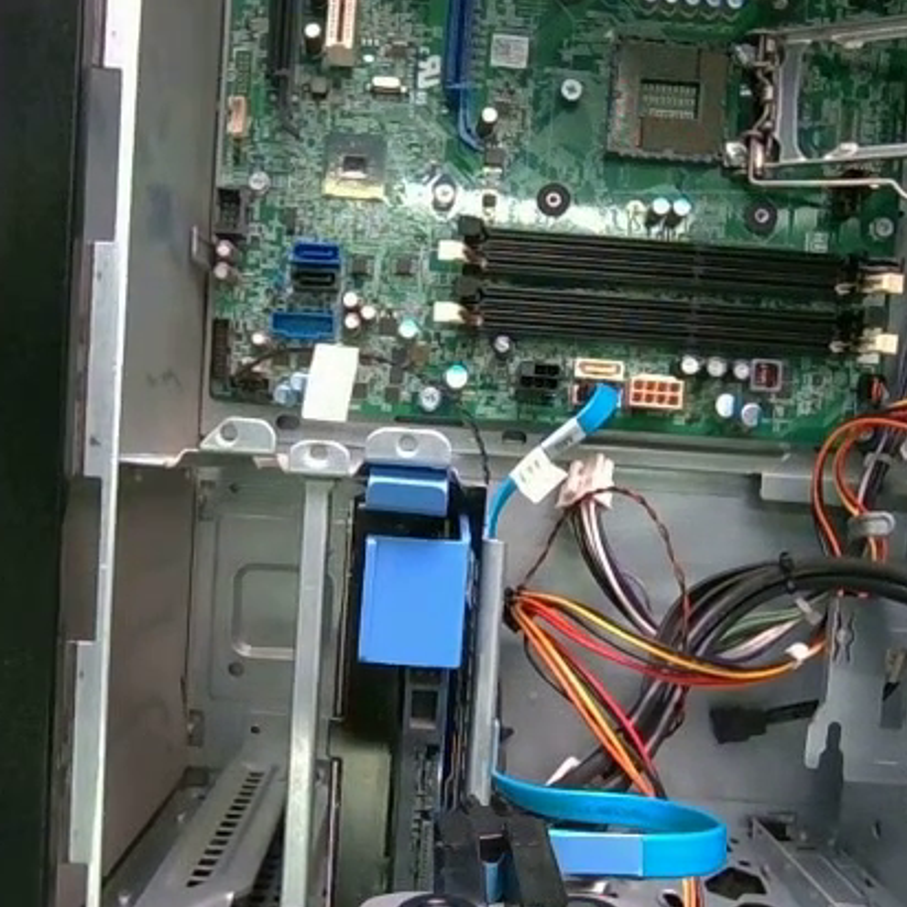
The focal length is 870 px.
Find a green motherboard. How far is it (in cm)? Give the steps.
Pixel: (478, 188)
Endpoints: (219, 176), (898, 214)
Apparent size = sqrt((898 - 219)^2 + (214 - 176)^2) = 680 px
True size: about 24.2 cm
Distance = focal length * true size / apparent size = 870 * 24.2 / 680 = 31.0 cm
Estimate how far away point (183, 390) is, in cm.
29.4
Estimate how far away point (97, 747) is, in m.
0.168
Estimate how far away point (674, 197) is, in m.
0.307
